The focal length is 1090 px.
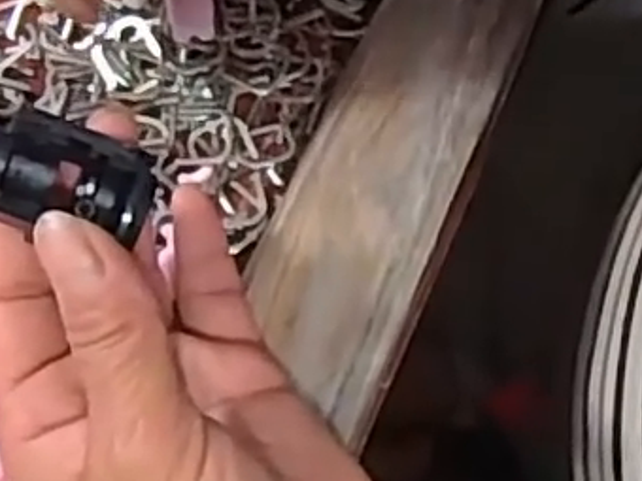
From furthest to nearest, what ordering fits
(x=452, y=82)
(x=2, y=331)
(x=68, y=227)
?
(x=452, y=82) → (x=2, y=331) → (x=68, y=227)

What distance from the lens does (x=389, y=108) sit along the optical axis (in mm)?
308

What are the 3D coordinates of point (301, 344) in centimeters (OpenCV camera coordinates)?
(-0.5, 2.7, 28.6)

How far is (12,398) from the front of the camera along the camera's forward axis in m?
0.232

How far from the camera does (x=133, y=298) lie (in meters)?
0.216

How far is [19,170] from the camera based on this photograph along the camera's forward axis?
0.233 meters

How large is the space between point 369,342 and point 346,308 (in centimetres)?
1.2

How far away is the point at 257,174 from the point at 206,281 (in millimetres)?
52

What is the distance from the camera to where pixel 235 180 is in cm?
31.3

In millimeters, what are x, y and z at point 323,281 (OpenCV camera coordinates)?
(0, 11, 293)

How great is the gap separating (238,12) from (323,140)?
5.5 cm

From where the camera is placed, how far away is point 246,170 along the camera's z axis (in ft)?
1.030

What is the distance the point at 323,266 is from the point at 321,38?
3.07 inches

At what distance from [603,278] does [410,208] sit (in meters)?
0.080

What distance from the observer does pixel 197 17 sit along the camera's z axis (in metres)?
0.321

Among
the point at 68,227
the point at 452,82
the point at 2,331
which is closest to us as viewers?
the point at 68,227

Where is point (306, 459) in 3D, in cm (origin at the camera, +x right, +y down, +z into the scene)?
(-0.3, 4.7, 24.1)

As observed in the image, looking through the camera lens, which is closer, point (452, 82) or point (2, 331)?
point (2, 331)

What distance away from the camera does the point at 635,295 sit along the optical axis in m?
0.332

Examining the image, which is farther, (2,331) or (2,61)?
(2,61)

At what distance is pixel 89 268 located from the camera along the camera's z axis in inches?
8.49

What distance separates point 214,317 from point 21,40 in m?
0.115
